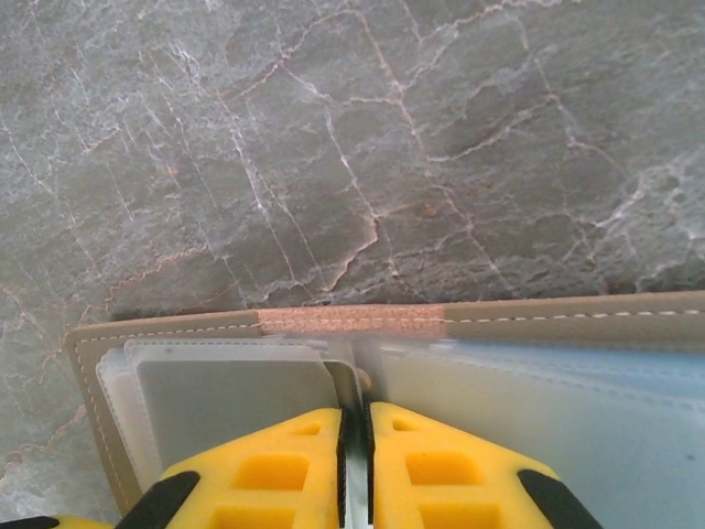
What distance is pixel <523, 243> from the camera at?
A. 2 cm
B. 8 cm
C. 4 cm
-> B
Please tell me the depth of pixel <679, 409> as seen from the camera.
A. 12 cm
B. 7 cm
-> B
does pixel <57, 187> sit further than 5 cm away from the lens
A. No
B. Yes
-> B
